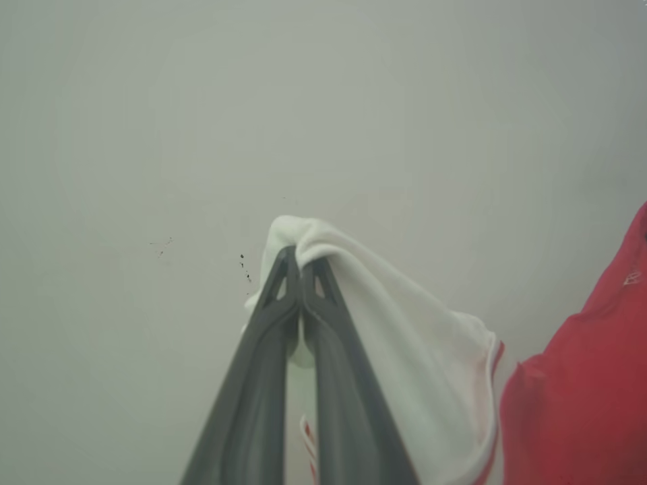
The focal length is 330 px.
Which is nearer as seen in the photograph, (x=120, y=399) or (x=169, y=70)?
(x=120, y=399)

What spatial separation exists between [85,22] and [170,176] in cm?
27.1

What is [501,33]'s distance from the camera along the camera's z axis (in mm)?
616

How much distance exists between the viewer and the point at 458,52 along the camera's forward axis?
598 mm

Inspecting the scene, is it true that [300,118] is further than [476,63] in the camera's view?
No

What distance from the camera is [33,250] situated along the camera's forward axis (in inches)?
15.75

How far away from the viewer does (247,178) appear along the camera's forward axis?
507 mm

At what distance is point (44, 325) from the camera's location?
0.344 m

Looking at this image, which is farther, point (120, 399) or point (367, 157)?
point (367, 157)

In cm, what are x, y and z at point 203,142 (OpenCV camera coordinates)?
(-18.2, -15.3, 49.1)

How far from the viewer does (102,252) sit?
42.7 cm

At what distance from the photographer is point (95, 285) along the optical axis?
40.3 cm

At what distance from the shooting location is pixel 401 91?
0.572 meters

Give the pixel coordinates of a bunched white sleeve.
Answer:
[395, 323]

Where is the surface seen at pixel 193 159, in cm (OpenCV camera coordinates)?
(-19.5, -12.5, 48.6)

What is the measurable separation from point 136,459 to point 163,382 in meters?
0.079

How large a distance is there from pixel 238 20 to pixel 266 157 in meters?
0.233

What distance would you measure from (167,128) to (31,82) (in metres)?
0.200
